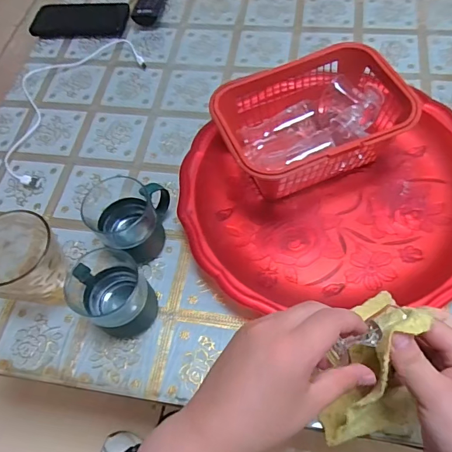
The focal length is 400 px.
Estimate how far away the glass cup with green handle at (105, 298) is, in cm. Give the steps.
Endpoints: (73, 266), (155, 320)
Real span: about 10.5 cm
Apparent span = sqrt((155 - 73)^2 + (320 - 266)^2) = 98 px
Distance from the camera = focal length * real span / apparent span = 400 * 10.5 / 98 = 42.9 cm
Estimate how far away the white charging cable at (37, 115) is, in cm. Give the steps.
Endpoints: (128, 39), (5, 171)
Real span: about 27.7 cm
Apparent span = sqrt((128 - 5)^2 + (171 - 39)^2) = 180 px
Distance from the camera = focal length * real span / apparent span = 400 * 27.7 / 180 = 61.6 cm
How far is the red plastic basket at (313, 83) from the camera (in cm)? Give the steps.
Endpoints: (230, 154), (408, 85)
Real span: about 23.2 cm
Apparent span = sqrt((408 - 230)^2 + (154 - 85)^2) = 191 px
Distance from the camera = focal length * real span / apparent span = 400 * 23.2 / 191 = 48.6 cm
